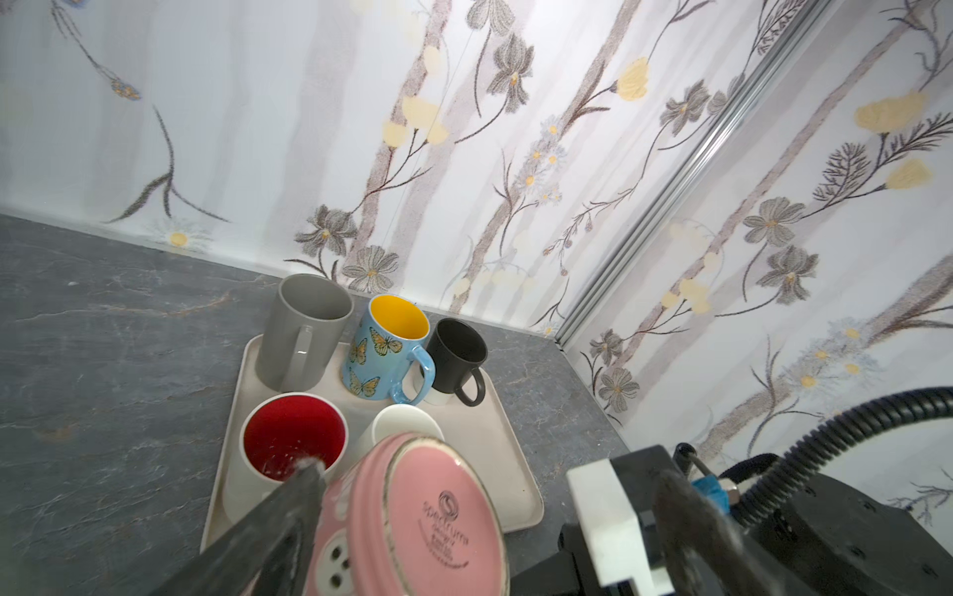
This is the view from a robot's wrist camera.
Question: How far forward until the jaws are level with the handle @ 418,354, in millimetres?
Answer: 282mm

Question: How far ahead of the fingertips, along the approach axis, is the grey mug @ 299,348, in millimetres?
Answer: 218mm

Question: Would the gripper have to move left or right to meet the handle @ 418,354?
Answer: Left

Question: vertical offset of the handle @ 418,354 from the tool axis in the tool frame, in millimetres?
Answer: Down by 163mm

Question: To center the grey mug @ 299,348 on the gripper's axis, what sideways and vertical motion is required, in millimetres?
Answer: Left by 187mm; down by 108mm

